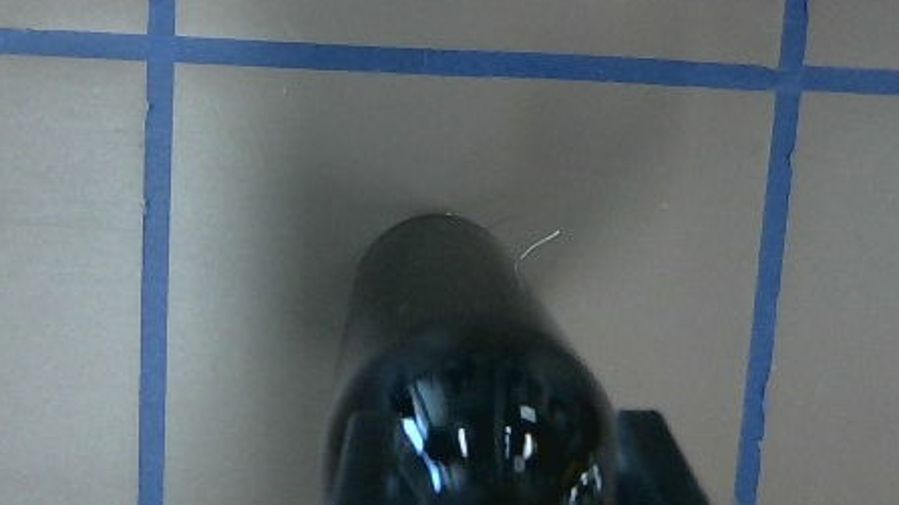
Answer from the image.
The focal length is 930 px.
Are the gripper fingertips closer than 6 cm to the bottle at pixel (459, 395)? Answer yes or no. yes
